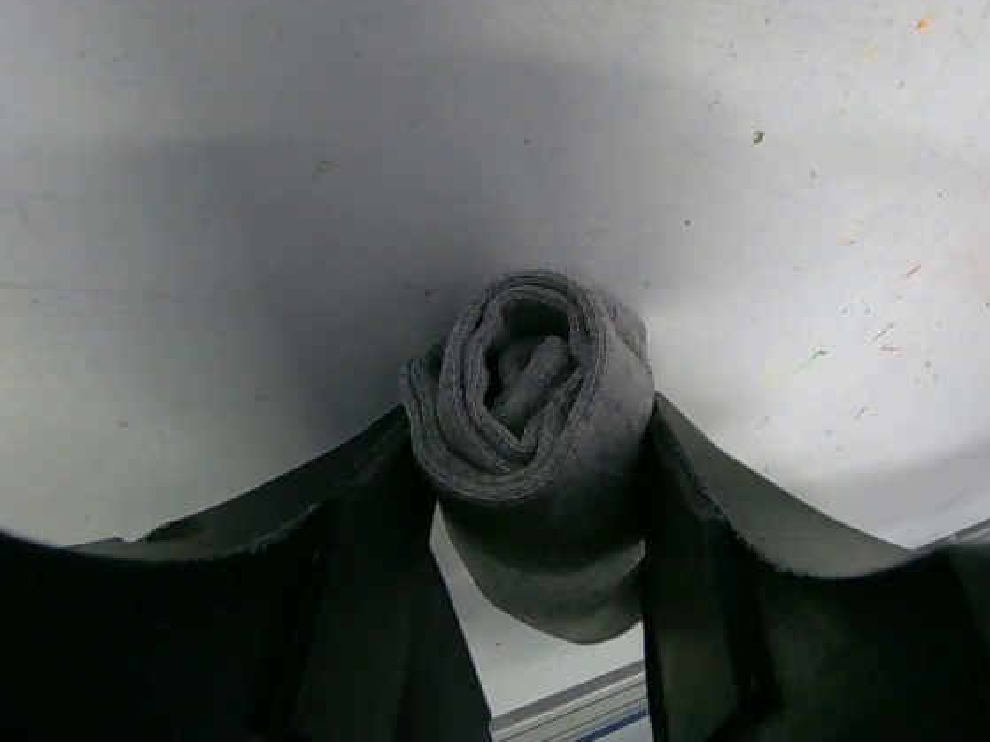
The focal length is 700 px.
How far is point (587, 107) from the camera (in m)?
0.118
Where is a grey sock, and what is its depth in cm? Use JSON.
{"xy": [528, 406], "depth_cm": 11.9}
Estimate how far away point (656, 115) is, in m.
0.126
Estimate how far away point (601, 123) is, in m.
0.122
